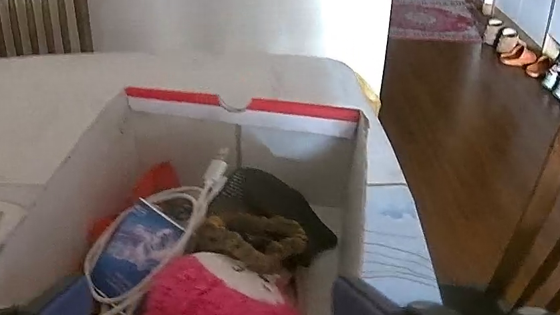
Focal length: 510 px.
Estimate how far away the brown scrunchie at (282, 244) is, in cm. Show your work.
Physical size ≈ 7.3 cm
Opposite edges: (195, 236), (304, 249)
Size in the image = √((304 - 195)² + (249 - 236)²) = 110 px
Distance from the camera = focal length × physical size / size in the image = 510 × 7.3 / 110 = 33.8 cm
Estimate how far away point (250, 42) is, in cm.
141.6
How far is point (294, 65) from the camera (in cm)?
66.9
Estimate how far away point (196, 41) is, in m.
1.411
